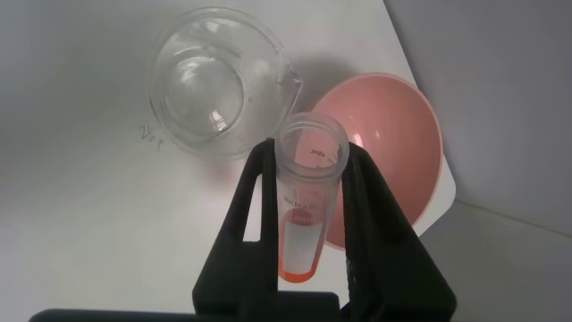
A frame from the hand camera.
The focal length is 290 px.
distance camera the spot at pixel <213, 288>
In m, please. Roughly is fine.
0.07 m from the camera.

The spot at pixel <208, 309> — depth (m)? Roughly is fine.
Maybe 0.07 m.

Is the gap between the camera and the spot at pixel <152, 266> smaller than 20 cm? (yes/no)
No

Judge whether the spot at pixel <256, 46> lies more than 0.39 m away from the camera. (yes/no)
No

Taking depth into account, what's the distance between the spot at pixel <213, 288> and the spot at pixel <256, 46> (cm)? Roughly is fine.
Around 24 cm.

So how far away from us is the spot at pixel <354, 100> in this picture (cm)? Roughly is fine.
26 cm from the camera.

